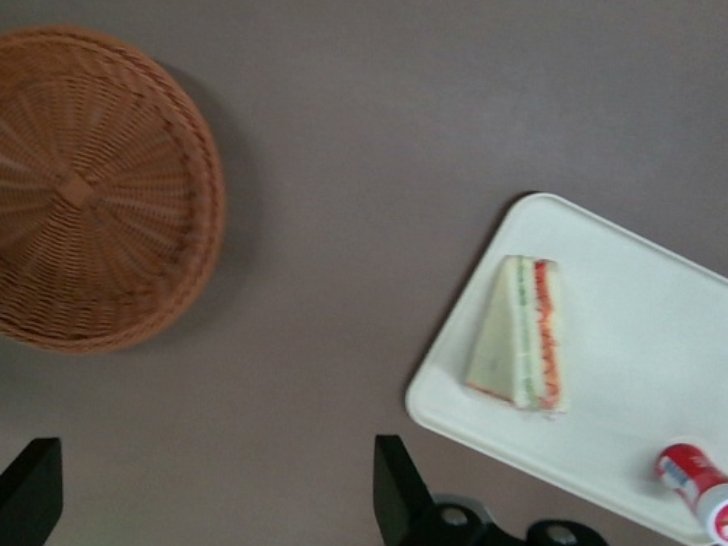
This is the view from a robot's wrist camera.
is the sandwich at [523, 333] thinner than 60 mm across no
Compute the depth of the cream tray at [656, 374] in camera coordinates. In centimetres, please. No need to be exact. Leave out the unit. 55
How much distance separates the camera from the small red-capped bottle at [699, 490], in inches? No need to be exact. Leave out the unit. 21
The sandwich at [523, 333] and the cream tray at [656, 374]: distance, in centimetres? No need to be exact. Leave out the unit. 18
